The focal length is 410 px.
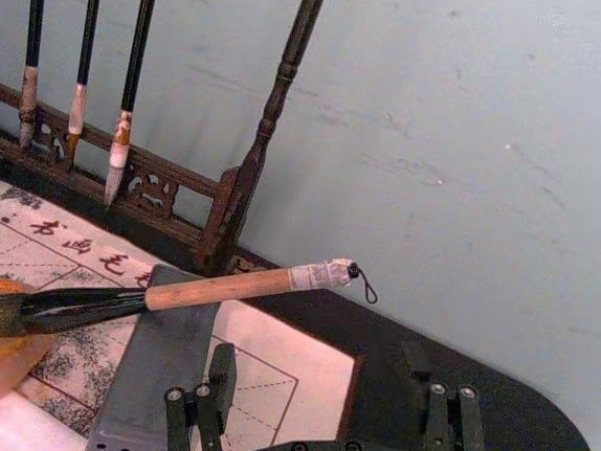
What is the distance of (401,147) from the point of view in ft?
1.253

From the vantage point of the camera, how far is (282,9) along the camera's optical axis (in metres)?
0.368

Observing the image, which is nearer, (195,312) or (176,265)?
(195,312)

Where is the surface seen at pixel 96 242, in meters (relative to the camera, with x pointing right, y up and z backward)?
(-0.184, -0.015, -0.370)

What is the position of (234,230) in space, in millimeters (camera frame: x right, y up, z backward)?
(-51, -4, -319)

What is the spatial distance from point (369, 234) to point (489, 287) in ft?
0.422

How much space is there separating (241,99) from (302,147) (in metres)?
0.076

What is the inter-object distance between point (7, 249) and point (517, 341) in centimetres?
47.6

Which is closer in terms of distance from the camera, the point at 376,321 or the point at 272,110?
the point at 272,110

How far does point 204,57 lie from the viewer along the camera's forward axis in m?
0.403

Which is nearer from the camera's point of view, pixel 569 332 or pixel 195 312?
pixel 195 312

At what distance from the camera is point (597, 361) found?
0.404 metres

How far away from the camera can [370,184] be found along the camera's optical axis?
40.2 centimetres

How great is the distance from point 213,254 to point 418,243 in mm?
208

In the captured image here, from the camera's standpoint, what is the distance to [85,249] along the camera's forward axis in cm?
35.7

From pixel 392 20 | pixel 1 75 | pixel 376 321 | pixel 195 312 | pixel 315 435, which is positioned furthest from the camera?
pixel 1 75

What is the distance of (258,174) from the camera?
30.4 cm

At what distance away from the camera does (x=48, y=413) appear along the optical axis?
0.744 ft

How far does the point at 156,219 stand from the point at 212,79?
0.161 m

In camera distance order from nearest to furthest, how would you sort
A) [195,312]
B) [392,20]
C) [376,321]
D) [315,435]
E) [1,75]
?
[195,312]
[315,435]
[392,20]
[376,321]
[1,75]

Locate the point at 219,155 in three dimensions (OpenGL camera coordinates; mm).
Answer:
(-86, 74, -435)

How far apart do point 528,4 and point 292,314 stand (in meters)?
0.321

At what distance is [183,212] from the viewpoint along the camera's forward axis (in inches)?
18.33
